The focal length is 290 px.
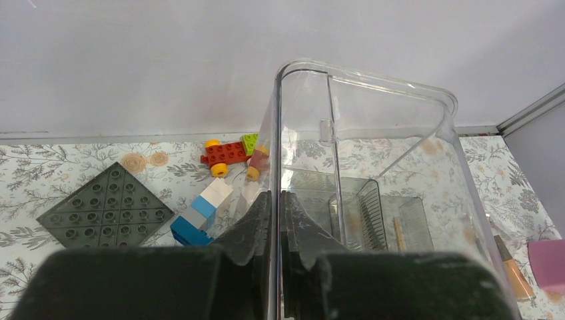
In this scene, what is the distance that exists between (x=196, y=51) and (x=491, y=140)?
2.416ft

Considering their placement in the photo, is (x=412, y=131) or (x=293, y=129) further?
(x=412, y=131)

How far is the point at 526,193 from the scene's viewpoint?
661 millimetres

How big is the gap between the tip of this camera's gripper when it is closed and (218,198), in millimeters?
282

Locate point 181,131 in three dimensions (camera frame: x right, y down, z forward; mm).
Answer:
(-182, -56, 509)

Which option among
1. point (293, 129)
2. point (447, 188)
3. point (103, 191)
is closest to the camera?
point (293, 129)

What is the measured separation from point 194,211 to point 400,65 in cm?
39.4

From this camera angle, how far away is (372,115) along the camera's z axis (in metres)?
0.239

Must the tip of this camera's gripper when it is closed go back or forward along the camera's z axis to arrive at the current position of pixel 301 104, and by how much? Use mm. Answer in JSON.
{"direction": "forward", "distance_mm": 54}

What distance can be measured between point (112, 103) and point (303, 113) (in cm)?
34.4

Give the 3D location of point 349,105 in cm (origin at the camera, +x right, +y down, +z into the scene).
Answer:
(5.1, -4.5, 22.5)

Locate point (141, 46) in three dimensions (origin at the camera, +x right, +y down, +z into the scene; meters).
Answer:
(-0.171, -0.140, 0.342)

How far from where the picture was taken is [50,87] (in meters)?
0.373

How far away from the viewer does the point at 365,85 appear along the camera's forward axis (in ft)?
0.732

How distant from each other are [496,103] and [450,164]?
21.56 inches

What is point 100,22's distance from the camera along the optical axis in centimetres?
30.7

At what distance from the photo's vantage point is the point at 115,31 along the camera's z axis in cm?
31.9

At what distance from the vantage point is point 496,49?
0.479m

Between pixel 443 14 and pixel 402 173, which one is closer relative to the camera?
pixel 402 173

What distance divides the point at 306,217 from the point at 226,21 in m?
0.306

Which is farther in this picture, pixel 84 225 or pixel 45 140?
pixel 45 140

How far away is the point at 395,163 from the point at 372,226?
81 mm

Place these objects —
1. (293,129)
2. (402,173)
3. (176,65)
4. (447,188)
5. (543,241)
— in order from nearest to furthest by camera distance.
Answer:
1. (293,129)
2. (447,188)
3. (402,173)
4. (176,65)
5. (543,241)

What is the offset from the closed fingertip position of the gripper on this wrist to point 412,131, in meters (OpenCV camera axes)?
(0.119, -0.047, 0.109)

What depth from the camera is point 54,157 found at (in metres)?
0.444

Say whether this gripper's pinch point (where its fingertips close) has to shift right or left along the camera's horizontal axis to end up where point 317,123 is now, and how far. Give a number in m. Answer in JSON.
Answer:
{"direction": "right", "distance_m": 0.025}

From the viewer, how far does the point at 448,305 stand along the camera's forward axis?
30 mm
